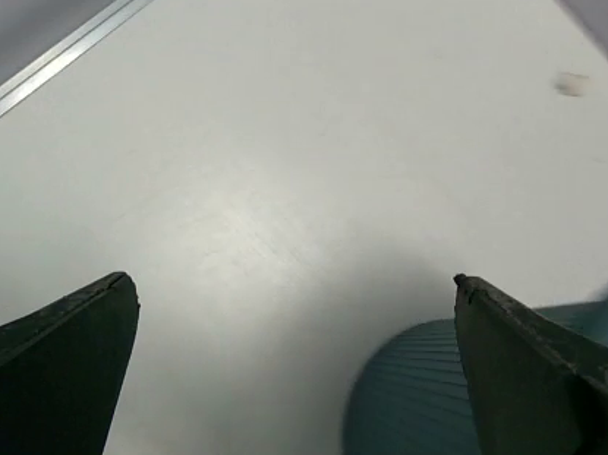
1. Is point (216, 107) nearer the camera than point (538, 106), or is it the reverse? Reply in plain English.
Of point (216, 107) and point (538, 106), the shallower in depth is point (216, 107).
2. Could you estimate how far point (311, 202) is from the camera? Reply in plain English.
The distance between the camera and point (311, 202) comes out to 16.4 inches.
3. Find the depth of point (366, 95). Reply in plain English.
From where the picture was taken, point (366, 95) is about 17.2 inches away.
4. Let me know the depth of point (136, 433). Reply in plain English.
The photo places point (136, 433) at a depth of 14.5 inches.
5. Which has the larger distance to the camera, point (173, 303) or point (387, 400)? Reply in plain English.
As for point (173, 303) and point (387, 400), the farther away is point (173, 303).
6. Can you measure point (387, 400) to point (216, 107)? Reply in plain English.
Measured point to point, point (387, 400) and point (216, 107) are 9.0 inches apart.
